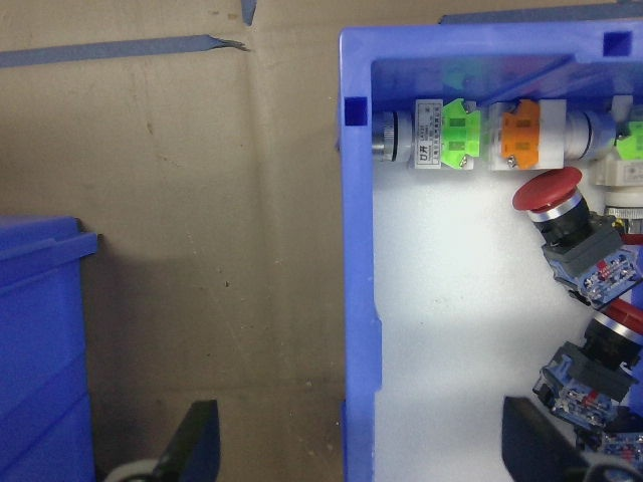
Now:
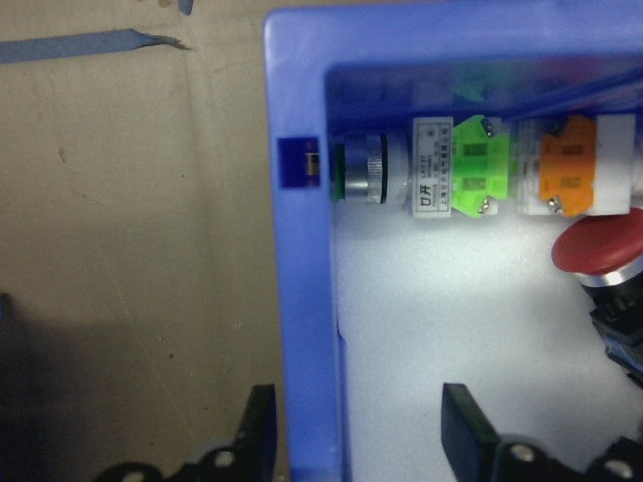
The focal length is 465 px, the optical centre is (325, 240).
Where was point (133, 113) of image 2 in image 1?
[205, 98]
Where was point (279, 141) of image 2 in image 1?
[345, 99]
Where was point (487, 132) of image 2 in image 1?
[466, 110]
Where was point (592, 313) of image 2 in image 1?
[542, 247]
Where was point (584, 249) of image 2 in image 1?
[533, 194]
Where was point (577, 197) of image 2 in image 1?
[527, 156]
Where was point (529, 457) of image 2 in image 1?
on the gripper
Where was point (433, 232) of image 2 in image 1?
[428, 186]
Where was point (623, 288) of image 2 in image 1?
[560, 221]
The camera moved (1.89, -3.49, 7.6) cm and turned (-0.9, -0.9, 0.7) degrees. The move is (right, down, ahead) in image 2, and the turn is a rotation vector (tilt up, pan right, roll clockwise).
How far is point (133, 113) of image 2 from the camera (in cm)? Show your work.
Same point in image 1: (205, 98)
Lens distortion: small
Corrected for the turn = (205, 98) rotated by (0.9, 0.9, -0.7) degrees = (210, 92)
Disparity in x = 210 - 133 = 77 px
Pixels from centre = 210 - 325 = -115 px
Depth = (focal length * move right - pixels from centre * move ahead) / disparity = (465 * 1.89 - (-115) * 7.6) / 77 = (878.85 - (-874)) / 77 = 1752.85 / 77 = 22.8 cm
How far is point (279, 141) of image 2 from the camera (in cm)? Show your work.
Same point in image 1: (345, 99)
Lens distortion: small
Corrected for the turn = (345, 99) rotated by (0.9, 0.9, -0.7) degrees = (351, 91)
Disparity in x = 351 - 279 = 72 px
Pixels from centre = 351 - 325 = 26 px
Depth = (focal length * move right - pixels from centre * move ahead) / disparity = (465 * 1.89 - 26 * 7.6) / 72 = (878.85 - 197.6) / 72 = 681.25 / 72 = 9.5 cm
